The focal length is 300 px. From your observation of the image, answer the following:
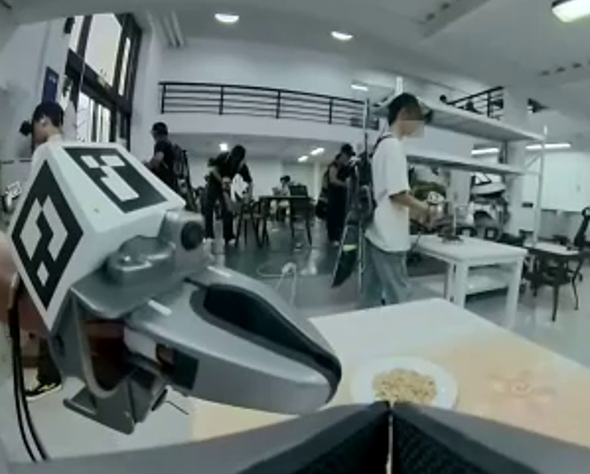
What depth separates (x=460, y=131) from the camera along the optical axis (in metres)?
2.712

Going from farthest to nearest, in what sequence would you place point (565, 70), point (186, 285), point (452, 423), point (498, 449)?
point (565, 70)
point (186, 285)
point (452, 423)
point (498, 449)

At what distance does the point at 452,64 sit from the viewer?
2774 mm

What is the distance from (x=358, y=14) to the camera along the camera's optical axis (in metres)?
2.438

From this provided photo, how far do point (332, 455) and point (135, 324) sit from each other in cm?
10.7

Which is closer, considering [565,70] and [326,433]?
[326,433]

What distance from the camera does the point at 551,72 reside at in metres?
2.585

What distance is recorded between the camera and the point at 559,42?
1.976 m

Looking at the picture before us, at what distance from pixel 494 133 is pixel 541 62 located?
1317 millimetres

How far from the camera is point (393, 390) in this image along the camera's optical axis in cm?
36.5

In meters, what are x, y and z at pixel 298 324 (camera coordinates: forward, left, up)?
(0.182, -0.001, -0.054)

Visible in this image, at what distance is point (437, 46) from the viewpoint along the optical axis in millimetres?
2645

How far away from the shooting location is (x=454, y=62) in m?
2.743

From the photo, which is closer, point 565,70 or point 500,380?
point 500,380

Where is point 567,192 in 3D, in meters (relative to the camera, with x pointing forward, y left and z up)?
(3.961, -4.981, 0.951)

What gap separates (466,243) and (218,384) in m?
2.074

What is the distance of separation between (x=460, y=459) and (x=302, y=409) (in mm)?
98

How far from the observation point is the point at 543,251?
211.6 cm

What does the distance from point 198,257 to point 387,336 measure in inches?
18.24

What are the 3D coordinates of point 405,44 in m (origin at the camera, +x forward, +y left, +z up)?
(2.622, -1.002, 2.019)

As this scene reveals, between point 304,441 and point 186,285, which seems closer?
point 304,441

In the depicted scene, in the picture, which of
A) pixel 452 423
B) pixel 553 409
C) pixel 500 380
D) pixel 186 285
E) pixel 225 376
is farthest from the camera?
pixel 500 380

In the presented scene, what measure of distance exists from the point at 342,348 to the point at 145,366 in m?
0.427
